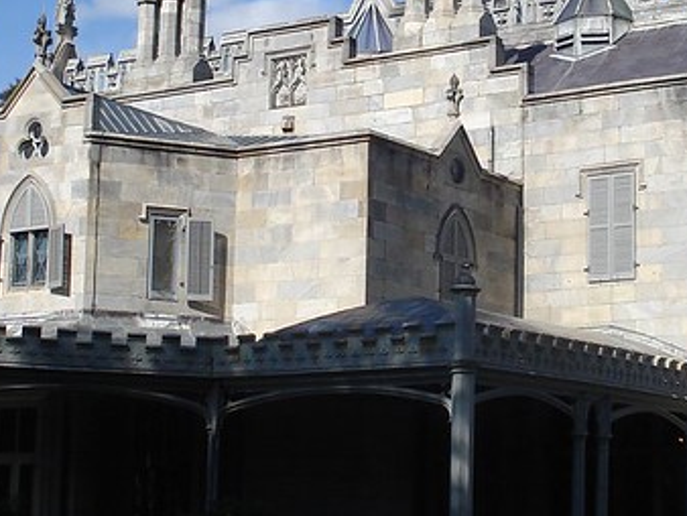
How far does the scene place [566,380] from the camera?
27.4m

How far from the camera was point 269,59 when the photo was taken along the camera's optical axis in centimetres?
3761

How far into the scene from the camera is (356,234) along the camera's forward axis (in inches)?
1221

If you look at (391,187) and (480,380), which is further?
(391,187)

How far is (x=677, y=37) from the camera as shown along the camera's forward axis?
3628 cm

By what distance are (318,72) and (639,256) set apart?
8.01 metres

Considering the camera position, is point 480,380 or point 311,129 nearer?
point 480,380

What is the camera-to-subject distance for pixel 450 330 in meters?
25.7

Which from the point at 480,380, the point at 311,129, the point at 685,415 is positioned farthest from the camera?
the point at 311,129

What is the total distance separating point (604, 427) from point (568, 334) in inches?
149

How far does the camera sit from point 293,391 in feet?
88.8

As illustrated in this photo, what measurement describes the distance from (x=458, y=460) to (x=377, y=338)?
220 centimetres

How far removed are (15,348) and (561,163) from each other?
12.3 m

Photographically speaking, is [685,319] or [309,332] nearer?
[309,332]

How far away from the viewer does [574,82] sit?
36039mm

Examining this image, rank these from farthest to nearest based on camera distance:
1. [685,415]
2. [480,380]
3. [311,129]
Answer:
[311,129]
[685,415]
[480,380]

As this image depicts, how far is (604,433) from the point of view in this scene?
28278mm

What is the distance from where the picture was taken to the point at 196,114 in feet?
128

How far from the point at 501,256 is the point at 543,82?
4.18m

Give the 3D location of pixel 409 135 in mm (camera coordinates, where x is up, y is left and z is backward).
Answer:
(2433, -1307, -35807)

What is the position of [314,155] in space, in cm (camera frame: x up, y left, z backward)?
(180, 51, -3169)

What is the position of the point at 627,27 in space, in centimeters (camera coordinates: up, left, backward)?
(485, -597, -3788)

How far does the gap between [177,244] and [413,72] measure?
22.0 feet
